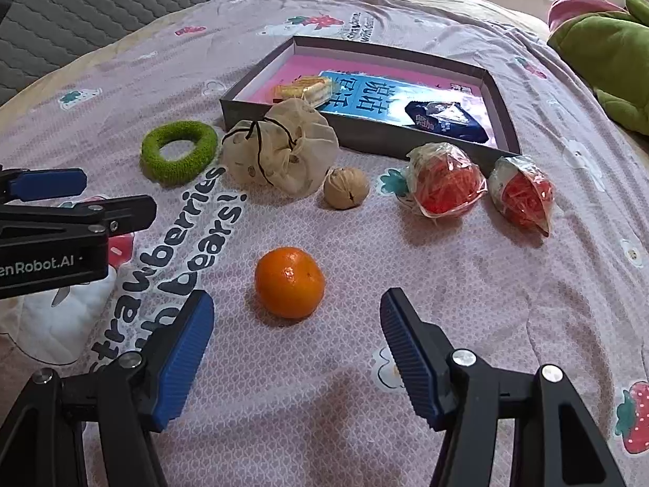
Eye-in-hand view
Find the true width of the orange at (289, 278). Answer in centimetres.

About 3 cm across.

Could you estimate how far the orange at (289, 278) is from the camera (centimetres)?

It's roughly 16 cm from the lens.

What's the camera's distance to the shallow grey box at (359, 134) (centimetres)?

Close to 28 cm.

